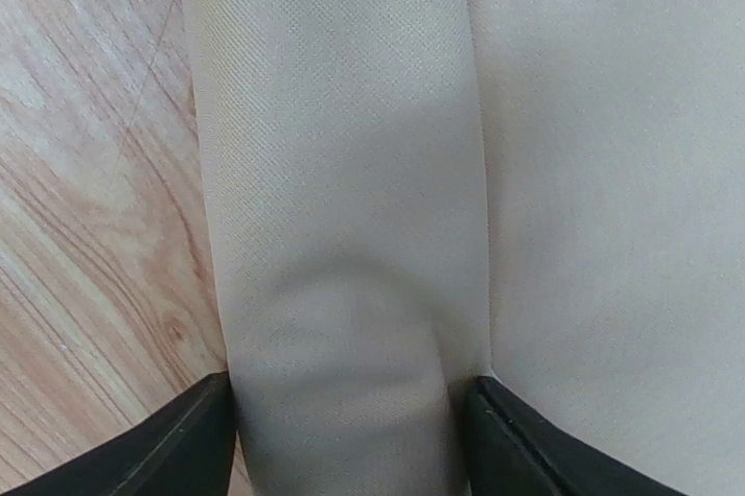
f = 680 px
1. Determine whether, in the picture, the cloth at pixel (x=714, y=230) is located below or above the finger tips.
Above
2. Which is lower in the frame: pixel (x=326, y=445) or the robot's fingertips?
Pixel (x=326, y=445)
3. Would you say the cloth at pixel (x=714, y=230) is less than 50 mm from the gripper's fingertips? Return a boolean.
False
